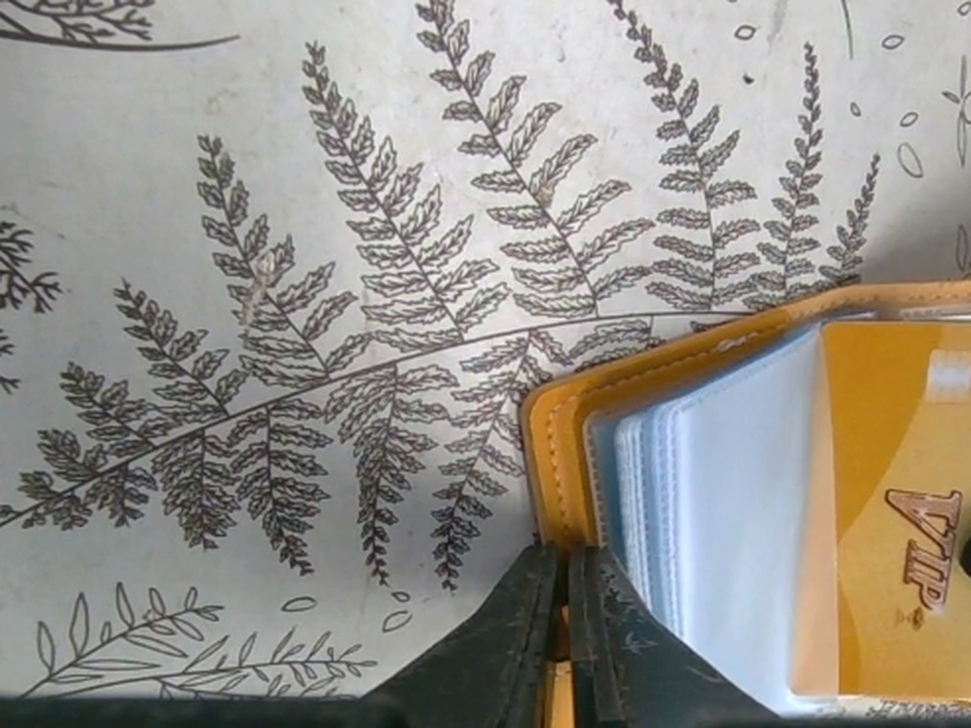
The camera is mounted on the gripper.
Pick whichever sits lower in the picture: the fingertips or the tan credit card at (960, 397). the fingertips
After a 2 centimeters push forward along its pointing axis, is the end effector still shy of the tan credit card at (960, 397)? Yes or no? yes
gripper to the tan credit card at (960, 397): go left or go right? right
